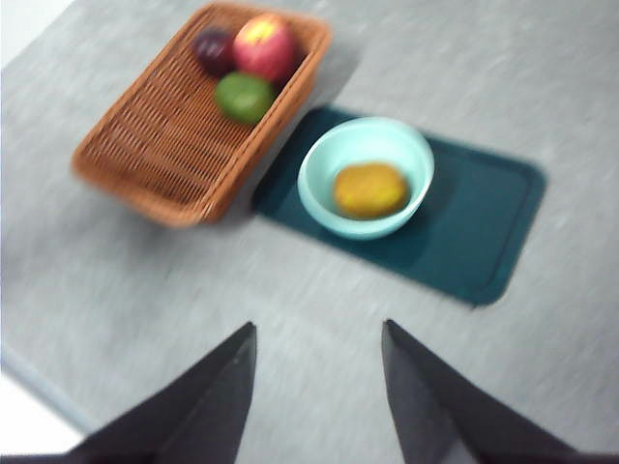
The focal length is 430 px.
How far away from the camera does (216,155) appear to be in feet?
1.659

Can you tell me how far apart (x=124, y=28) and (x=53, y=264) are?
0.394 m

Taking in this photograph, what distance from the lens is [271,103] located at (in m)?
0.489

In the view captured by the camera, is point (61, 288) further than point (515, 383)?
Yes

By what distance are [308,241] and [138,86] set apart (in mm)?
274

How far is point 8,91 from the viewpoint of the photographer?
652mm

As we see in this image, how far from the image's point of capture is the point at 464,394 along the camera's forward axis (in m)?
0.082

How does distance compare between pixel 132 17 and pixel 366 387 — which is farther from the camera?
pixel 132 17

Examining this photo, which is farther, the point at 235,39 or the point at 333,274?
the point at 235,39

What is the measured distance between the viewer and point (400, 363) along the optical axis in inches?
3.90

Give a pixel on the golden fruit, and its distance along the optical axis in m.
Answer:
(369,189), 0.399 m

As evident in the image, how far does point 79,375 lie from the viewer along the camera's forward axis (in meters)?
0.418

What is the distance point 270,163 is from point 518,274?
0.282 metres

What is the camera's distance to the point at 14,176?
563 millimetres

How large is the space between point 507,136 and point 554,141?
0.147 feet

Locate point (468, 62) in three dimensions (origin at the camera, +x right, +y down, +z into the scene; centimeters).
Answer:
(17.7, -19.7, 51.2)

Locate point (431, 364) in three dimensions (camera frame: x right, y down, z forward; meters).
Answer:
(0.025, 0.029, 0.094)

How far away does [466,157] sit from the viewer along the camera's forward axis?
1.476 ft
